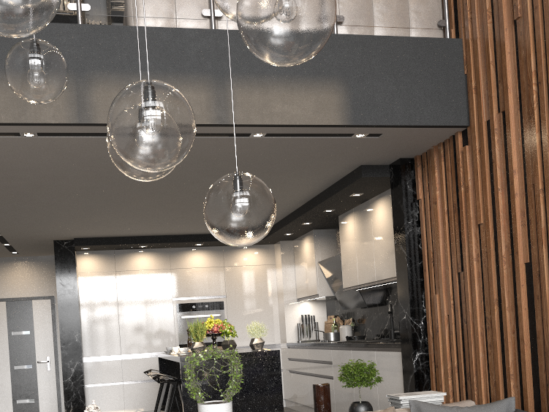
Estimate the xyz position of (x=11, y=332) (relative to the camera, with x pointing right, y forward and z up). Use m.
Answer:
(-3.79, 8.88, -1.77)

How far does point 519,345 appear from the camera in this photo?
4.04 meters

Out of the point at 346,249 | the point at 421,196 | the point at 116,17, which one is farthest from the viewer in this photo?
the point at 116,17

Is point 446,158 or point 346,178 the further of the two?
point 346,178

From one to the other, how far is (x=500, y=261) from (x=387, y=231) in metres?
1.87

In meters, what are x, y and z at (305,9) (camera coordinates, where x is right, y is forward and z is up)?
(0.07, 1.55, 0.43)

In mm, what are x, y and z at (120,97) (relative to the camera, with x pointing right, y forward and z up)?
(-400, 1726, 275)

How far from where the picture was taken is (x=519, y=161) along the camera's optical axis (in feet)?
13.6

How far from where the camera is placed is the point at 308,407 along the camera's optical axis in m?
7.74

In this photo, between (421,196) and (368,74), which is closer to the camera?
(368,74)

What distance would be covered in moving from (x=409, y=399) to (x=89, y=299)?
5.41 metres

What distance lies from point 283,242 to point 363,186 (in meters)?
3.11

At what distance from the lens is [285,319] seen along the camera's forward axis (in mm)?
8606

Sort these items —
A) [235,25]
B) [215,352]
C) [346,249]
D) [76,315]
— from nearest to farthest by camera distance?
[215,352]
[235,25]
[346,249]
[76,315]

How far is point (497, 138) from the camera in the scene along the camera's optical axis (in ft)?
14.3

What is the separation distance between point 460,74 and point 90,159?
2.66 meters

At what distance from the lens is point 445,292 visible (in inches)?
193

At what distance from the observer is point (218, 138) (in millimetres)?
4485

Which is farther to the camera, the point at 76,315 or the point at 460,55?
the point at 76,315

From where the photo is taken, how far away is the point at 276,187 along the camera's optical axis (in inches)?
239

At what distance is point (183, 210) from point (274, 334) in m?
2.84

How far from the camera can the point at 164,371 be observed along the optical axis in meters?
7.42

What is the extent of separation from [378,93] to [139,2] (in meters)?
1.64
